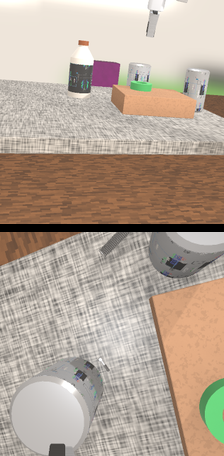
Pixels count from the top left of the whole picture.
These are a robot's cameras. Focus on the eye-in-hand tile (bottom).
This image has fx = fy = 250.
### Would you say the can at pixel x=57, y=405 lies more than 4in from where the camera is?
yep

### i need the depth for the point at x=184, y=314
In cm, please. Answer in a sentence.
Seen from the camera, the point at x=184, y=314 lies at a depth of 25.0cm.

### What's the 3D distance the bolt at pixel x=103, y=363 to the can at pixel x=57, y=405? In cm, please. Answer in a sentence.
Going straight from the bolt at pixel x=103, y=363 to the can at pixel x=57, y=405 covers 11.0cm.

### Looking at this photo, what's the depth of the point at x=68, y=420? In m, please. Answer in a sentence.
The distance between the lens and the point at x=68, y=420 is 0.207m.

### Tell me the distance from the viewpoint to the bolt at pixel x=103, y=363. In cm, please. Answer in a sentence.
From the lens, the bolt at pixel x=103, y=363 is about 30.7cm away.

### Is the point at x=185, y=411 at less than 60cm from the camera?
yep

